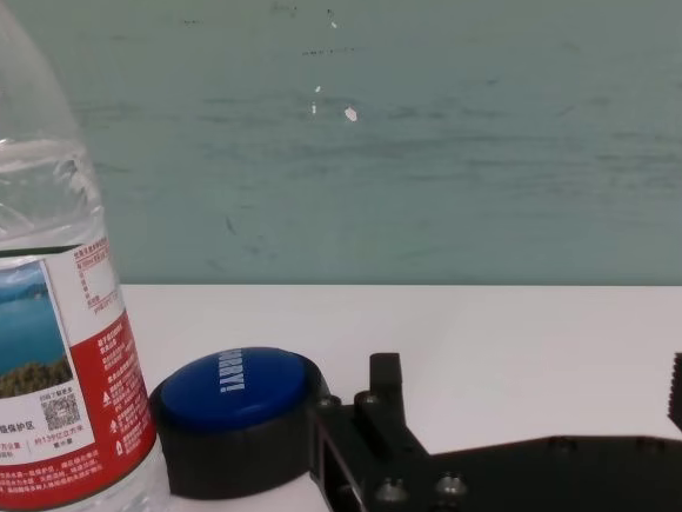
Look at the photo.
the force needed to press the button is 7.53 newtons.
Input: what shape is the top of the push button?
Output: a rounded dome
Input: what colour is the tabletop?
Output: the tabletop is white.
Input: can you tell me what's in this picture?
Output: a clear plastic bottle with a printed label and a push button sit on a table in front of a scuffed wall-like surface, with part of a black gripper at the lower right.
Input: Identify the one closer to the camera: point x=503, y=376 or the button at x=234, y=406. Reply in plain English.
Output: It looks like the button at x=234, y=406 is nearer.
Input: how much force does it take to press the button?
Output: 7.53 newtons
